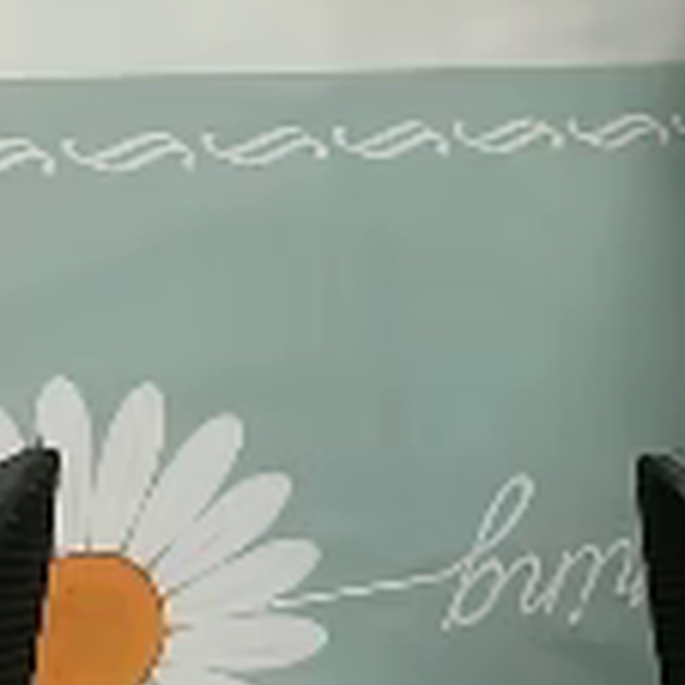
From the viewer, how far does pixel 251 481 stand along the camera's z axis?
36.5 centimetres

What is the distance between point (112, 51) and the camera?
1.159ft

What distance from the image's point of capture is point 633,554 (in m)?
0.403

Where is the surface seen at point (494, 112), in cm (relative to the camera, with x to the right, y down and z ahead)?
(4.1, -6.2, 39.1)

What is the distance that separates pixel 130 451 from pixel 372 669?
3.33 inches

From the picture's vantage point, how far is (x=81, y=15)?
13.80 inches

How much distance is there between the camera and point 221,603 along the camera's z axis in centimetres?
36.1

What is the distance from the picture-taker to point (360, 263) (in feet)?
1.234

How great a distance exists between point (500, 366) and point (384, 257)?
4.4 centimetres

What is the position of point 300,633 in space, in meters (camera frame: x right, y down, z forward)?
(-0.011, 0.073, 0.368)

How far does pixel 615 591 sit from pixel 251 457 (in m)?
0.111

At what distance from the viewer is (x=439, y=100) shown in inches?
15.16

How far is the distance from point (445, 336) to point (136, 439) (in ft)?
0.284

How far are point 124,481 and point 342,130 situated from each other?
0.105 metres

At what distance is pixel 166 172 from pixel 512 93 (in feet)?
0.326

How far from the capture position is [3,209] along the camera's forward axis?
1.128 feet

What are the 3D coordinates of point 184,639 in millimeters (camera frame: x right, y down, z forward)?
(-38, 72, 357)

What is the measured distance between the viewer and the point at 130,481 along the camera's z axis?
1.160 ft
